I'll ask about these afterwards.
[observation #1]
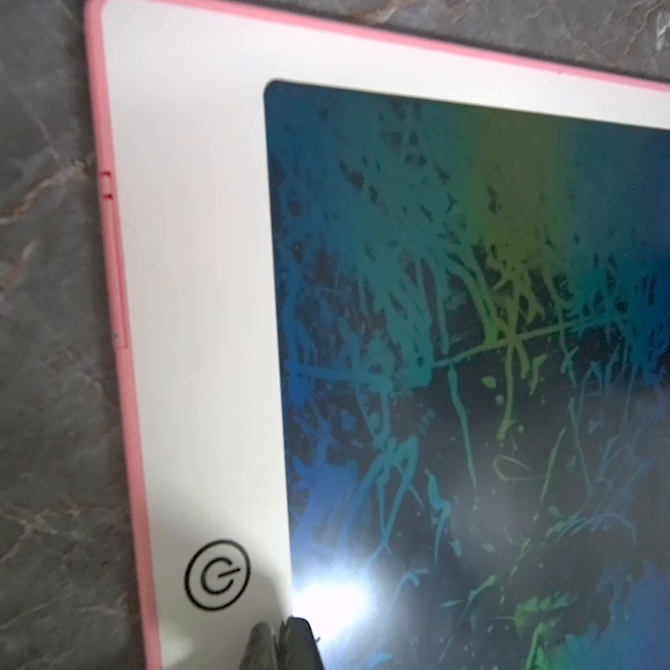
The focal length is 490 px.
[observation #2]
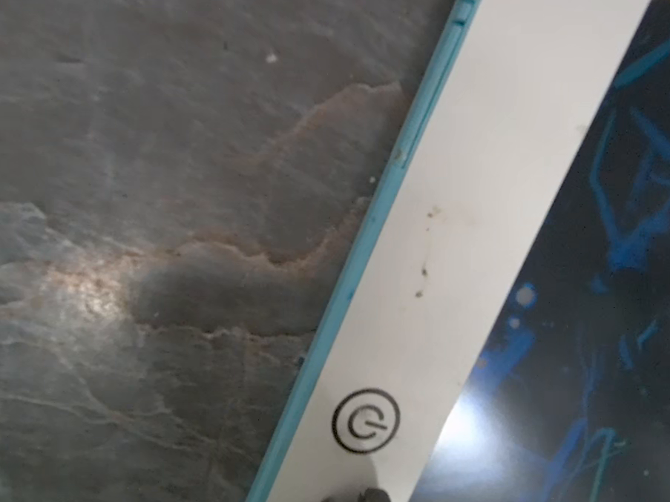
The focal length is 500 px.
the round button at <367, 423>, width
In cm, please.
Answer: 1.3 cm
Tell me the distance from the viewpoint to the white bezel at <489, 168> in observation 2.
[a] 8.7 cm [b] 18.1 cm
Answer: [a] 8.7 cm
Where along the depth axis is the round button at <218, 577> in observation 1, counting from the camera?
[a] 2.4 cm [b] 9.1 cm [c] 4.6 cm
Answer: [b] 9.1 cm
